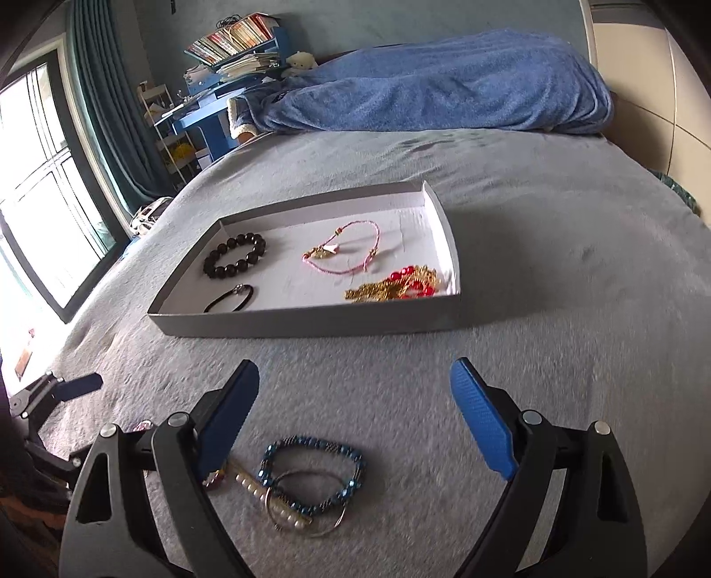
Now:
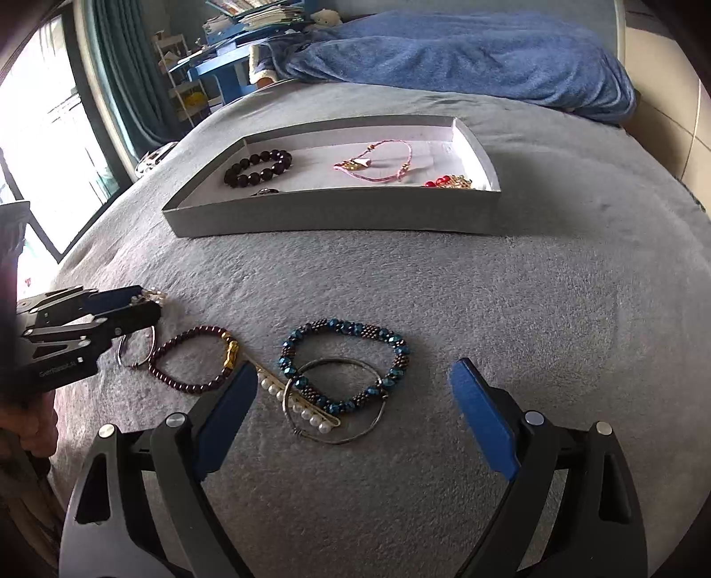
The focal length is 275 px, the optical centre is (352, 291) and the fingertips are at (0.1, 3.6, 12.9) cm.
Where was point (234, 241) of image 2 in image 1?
[215, 346]
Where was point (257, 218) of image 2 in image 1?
[232, 327]
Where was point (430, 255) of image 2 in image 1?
[392, 362]
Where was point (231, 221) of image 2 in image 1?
[210, 328]
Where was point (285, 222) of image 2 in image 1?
[258, 331]
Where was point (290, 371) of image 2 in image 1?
[268, 483]
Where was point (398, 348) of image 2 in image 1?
[357, 463]
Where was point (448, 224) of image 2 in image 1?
[411, 327]
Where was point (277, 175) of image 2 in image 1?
[252, 265]
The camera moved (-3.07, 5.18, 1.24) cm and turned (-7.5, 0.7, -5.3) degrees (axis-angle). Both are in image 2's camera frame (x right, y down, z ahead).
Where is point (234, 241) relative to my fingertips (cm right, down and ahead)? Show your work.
Same point in image 1: (215, 346)
Lens distortion: too large to triangulate
Depth by eye: about 21.9 cm
Right of the camera: about -10.2 cm
Down from the camera: about -4.3 cm
Offset = (right, down, depth) - fingertips = (-10.2, -4.3, 21.9) - (0.1, 3.6, 12.9) = (-10.3, -7.9, 9.0) cm
Is that point where the fingertips would close? no
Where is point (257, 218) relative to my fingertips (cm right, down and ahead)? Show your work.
Same point in image 1: (232, 327)
Lens distortion: too large to triangulate
Depth by eye: about 20.4 cm
Right of the camera: about -7.6 cm
Down from the camera: about -5.8 cm
Offset = (right, down, depth) - fingertips = (-7.6, -5.8, 20.4) - (0.1, 3.6, 12.9) = (-7.7, -9.4, 7.5) cm
Is that point where the fingertips would close? no
